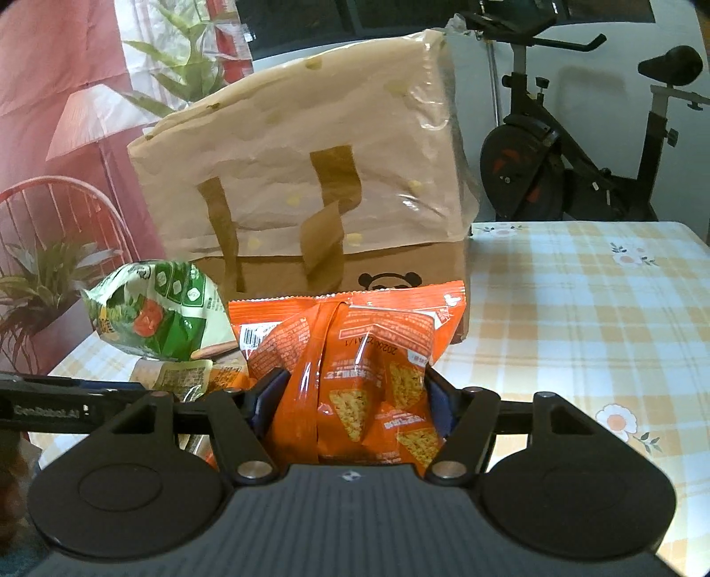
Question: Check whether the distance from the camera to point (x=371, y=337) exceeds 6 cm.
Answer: yes

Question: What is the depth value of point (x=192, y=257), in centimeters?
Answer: 29.3 cm

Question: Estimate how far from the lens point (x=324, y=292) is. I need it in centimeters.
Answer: 25.1 cm

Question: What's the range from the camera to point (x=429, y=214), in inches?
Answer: 7.6 in

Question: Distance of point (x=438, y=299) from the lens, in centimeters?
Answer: 14.3 cm

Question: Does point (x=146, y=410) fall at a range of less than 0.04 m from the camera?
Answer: no

